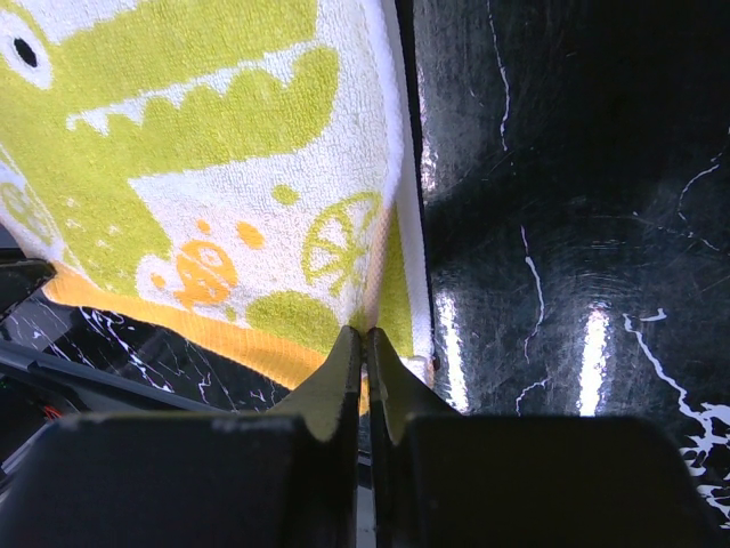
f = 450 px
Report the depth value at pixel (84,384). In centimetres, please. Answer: 39.8 cm.
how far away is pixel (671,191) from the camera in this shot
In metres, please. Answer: 0.101 m.
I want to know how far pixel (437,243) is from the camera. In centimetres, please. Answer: 13.9 cm.
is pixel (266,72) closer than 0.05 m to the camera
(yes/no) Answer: No.
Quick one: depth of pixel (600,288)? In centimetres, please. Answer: 12.4 cm.
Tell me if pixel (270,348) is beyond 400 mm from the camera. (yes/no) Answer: No.
